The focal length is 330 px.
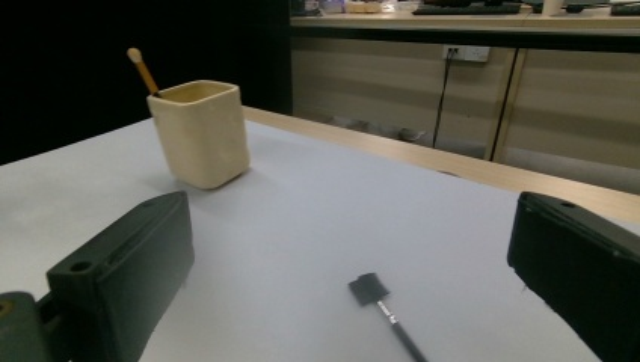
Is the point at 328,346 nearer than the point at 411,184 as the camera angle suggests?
Yes

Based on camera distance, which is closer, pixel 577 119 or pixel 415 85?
pixel 577 119

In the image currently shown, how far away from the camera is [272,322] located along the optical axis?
236 mm

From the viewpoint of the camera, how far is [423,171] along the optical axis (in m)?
0.408

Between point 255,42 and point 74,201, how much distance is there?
97.5cm

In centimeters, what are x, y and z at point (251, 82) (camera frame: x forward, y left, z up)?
(123.2, 25.6, 36.9)

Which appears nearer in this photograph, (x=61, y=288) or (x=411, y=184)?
(x=61, y=288)

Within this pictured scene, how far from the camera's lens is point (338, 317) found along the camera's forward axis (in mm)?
236

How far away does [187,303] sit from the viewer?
0.253m

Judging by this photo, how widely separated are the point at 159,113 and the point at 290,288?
0.242 m

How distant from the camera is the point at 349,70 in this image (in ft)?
5.255

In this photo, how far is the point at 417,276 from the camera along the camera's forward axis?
26.4 cm

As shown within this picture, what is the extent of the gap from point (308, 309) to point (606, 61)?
1357 mm

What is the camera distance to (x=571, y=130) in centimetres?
121.5

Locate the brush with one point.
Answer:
(388, 309)

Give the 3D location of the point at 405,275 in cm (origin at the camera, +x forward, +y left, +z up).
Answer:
(26.7, -7.0, -7.7)

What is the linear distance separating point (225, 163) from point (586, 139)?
4.501 ft

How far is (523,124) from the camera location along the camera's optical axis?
4.258 ft
